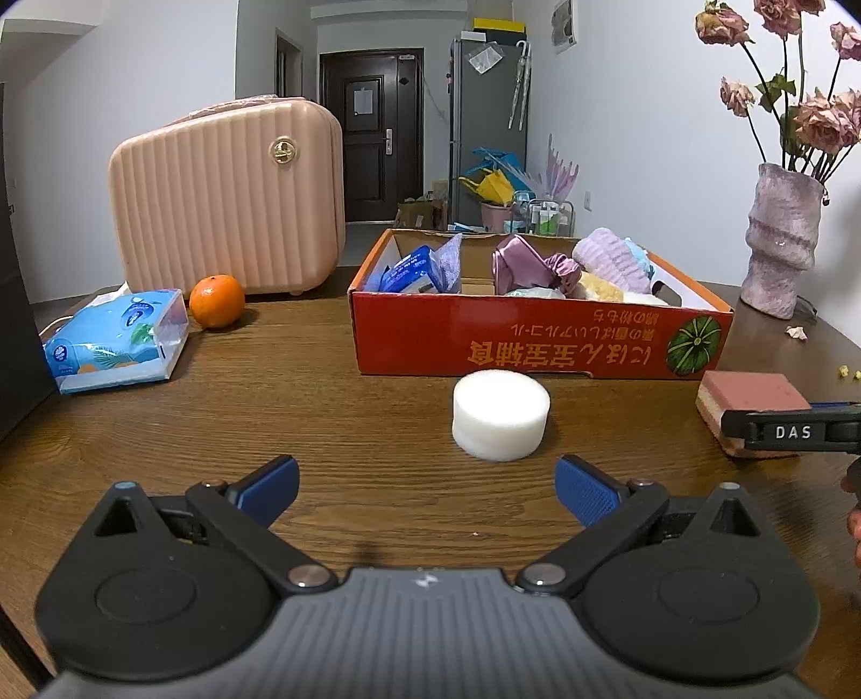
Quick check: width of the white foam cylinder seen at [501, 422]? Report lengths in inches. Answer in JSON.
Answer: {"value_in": 2.2}
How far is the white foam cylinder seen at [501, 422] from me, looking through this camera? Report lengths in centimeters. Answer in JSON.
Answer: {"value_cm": 22.3}
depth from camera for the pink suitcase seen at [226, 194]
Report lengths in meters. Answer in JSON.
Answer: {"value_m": 0.386}
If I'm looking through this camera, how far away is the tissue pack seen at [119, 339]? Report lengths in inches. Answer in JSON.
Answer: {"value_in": 10.8}
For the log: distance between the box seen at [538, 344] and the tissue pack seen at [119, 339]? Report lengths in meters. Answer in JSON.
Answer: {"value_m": 0.354}
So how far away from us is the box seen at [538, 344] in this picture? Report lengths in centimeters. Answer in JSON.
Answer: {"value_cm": 29.8}
